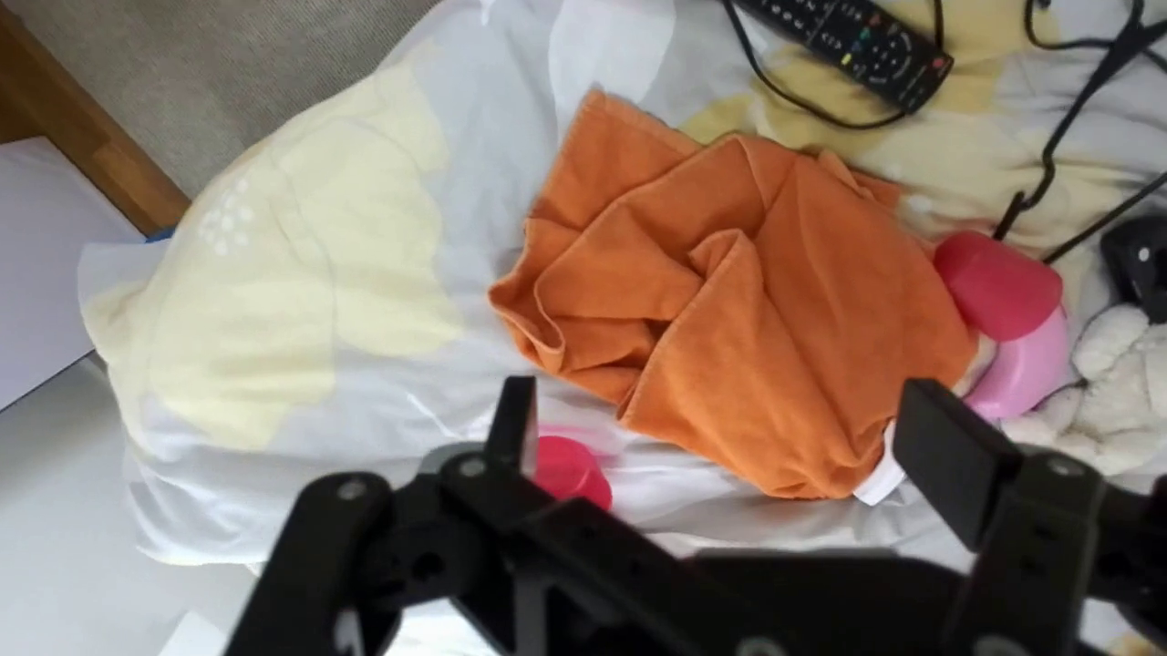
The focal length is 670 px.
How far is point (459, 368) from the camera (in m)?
0.610
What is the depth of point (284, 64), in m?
1.160
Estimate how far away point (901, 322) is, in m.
0.549
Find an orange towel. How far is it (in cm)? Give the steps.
Location: (758, 301)
Edge pixels: (672, 443), (817, 152)
Apparent size = sqrt((817 - 672)**2 + (443 - 152)**2) = 325 px
True size ~ 28.3 cm
Depth = focal length * true size / apparent size = 670 * 28.3 / 325 = 58.3 cm
